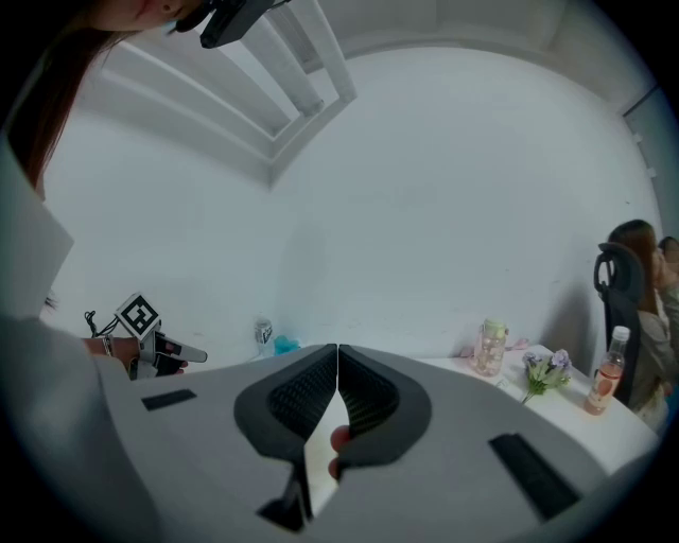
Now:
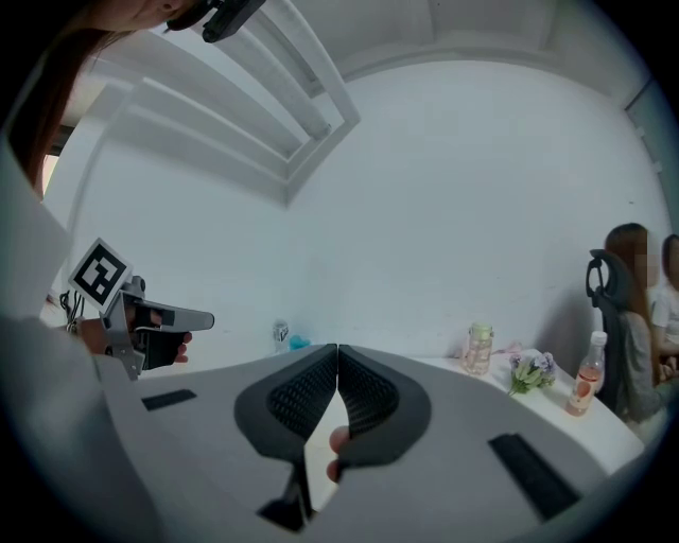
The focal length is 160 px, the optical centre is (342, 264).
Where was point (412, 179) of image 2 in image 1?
[415, 158]
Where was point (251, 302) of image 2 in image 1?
[228, 298]
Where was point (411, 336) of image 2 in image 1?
[413, 334]
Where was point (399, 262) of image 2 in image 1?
[400, 250]
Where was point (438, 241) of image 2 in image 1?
[445, 227]
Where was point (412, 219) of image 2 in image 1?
[415, 201]
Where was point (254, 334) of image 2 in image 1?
[232, 335]
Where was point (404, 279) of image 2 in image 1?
[406, 270]
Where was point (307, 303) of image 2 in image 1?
[293, 298]
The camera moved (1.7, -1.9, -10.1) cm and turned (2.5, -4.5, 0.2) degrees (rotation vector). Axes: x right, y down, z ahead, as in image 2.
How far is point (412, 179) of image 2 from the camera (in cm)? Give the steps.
Same point in image 1: (415, 158)
Lens distortion: too large to triangulate
Depth by eye ≈ 61.5 cm
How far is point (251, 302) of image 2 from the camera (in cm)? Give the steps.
Same point in image 1: (228, 298)
Lens distortion: too large to triangulate
Depth by eye ≈ 65.1 cm
